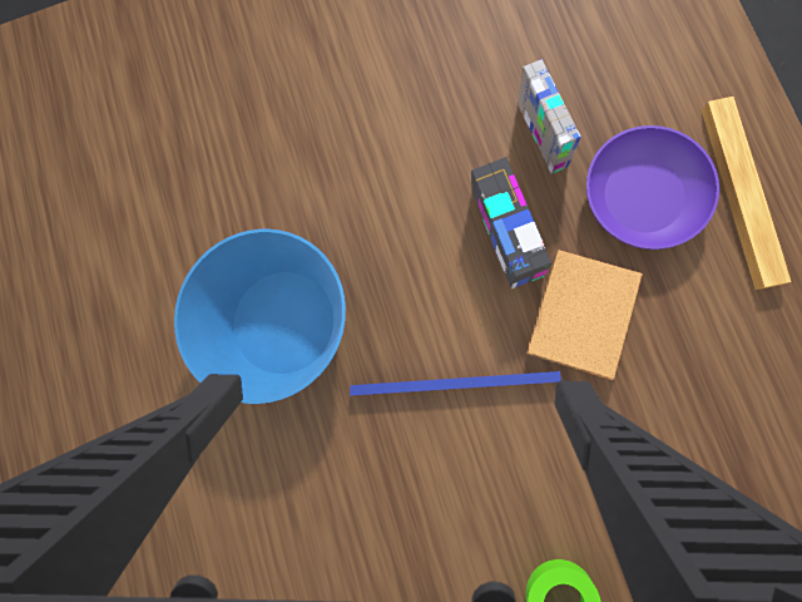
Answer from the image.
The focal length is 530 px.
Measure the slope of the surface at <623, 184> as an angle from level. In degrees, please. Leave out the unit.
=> 0
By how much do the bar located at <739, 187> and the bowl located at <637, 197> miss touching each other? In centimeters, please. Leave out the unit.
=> 2.0
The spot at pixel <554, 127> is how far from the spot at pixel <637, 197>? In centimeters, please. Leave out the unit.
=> 10.4
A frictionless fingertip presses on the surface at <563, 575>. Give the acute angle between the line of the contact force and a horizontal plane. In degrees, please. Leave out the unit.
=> 89
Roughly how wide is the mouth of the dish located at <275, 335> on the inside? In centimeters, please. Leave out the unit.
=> 13.6
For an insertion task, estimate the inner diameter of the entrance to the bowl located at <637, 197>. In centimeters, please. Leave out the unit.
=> 10.5
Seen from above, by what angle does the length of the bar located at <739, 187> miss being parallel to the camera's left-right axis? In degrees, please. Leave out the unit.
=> 80
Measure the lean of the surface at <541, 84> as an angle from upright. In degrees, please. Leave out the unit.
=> 89
